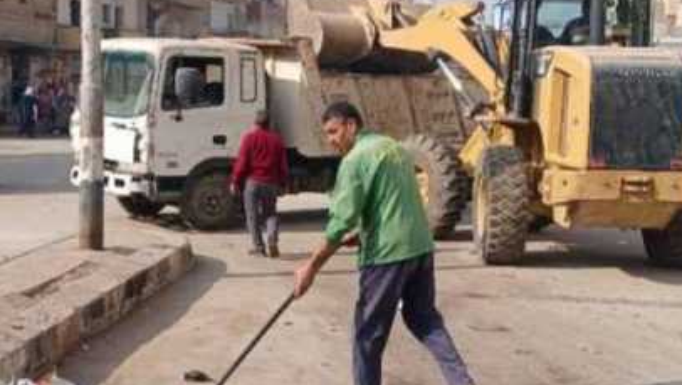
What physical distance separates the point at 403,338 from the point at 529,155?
5.07 m

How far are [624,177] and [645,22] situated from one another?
2.96m

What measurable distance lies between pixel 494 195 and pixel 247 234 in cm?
404

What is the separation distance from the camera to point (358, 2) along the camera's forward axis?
18.4 meters

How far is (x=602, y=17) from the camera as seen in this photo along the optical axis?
552 inches

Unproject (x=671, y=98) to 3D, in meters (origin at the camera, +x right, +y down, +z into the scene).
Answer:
(3.15, -0.90, 12.22)

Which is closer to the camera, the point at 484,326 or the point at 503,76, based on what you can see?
the point at 484,326

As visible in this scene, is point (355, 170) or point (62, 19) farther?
point (62, 19)

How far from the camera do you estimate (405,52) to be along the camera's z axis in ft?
57.5

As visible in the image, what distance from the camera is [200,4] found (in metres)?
73.4

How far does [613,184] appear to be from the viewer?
12.1 meters

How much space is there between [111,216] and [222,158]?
2649 mm

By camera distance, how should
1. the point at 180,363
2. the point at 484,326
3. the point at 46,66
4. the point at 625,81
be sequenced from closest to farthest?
the point at 180,363
the point at 484,326
the point at 625,81
the point at 46,66

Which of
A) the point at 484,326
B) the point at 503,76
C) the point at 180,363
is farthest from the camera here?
the point at 503,76

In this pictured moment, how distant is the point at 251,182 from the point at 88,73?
250cm

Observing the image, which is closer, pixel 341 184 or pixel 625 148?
pixel 341 184

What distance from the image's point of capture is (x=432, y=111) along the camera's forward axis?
17.9m

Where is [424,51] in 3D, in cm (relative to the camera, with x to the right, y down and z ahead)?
(105, -178, 1605)

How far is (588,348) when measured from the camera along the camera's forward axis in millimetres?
9092

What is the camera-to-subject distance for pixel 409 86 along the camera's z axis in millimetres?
17726

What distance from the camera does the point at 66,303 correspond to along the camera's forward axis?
29.6ft

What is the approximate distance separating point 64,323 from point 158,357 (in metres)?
0.66

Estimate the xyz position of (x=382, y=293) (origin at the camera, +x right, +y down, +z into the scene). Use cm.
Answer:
(22, 53, 673)
